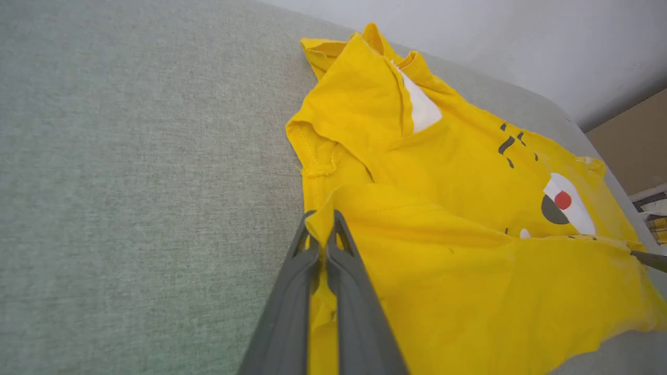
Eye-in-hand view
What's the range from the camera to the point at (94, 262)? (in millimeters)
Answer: The camera is 99 millimetres from the point at (94, 262).
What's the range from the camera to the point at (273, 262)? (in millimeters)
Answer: The camera is 124 millimetres from the point at (273, 262).
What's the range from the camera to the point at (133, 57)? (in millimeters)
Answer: The camera is 156 millimetres from the point at (133, 57).
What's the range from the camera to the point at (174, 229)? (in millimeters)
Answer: The camera is 115 millimetres from the point at (174, 229).
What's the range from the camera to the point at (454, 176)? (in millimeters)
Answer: The camera is 201 millimetres from the point at (454, 176).
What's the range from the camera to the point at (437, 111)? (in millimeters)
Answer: The camera is 191 millimetres from the point at (437, 111).
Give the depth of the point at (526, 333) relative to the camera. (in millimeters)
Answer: Close to 151 millimetres.
